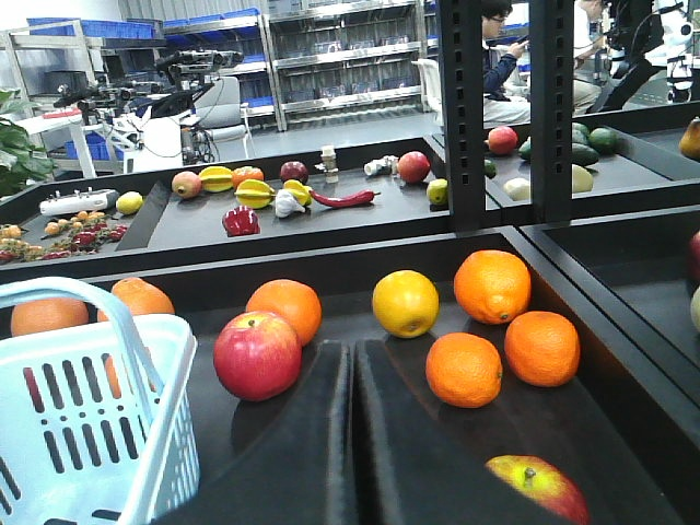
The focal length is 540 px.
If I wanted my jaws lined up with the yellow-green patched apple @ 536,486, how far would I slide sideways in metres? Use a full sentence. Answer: I need to move sideways to line up with the yellow-green patched apple @ 536,486, and the move is 0.128 m right.
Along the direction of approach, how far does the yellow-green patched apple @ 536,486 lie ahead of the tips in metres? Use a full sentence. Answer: The forward offset of the yellow-green patched apple @ 536,486 from the gripper's fingertips along the gripper's axis is 0.182 m.
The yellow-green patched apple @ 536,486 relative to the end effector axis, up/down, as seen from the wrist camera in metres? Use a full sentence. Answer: Aligning the fingers with the yellow-green patched apple @ 536,486, as seen in the wrist camera, takes a vertical move of 0.209 m down.
